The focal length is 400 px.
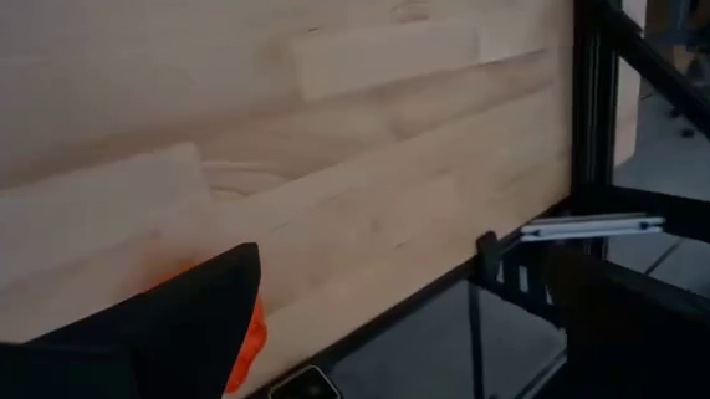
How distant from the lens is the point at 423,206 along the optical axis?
38.0 centimetres

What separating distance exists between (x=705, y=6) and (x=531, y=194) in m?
2.01

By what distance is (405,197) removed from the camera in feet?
1.20

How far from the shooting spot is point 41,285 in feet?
0.74

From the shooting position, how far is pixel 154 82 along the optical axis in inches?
9.17

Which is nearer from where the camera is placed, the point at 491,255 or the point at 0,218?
the point at 0,218

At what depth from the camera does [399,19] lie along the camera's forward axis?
0.32m

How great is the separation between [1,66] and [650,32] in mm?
2430

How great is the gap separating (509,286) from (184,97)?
59.7cm

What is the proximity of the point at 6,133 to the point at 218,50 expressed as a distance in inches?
4.52

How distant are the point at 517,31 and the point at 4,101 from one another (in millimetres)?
409

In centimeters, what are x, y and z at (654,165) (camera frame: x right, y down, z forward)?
(225.2, -25.2, 290.8)

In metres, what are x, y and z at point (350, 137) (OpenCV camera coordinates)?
(-0.004, -0.049, 0.315)

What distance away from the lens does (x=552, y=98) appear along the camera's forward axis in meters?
0.46

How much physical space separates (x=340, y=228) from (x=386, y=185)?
5.5cm

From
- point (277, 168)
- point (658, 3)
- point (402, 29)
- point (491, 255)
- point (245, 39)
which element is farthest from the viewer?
point (658, 3)

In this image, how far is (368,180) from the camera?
33.6cm

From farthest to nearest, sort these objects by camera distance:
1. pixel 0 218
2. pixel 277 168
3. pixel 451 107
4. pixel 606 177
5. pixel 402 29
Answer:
1. pixel 606 177
2. pixel 451 107
3. pixel 402 29
4. pixel 277 168
5. pixel 0 218

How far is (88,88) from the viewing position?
21.6cm

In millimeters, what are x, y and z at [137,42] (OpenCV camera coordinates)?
(-120, -86, 224)

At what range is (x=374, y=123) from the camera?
32.5cm

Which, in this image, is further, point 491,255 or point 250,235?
point 491,255

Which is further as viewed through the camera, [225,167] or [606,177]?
[606,177]
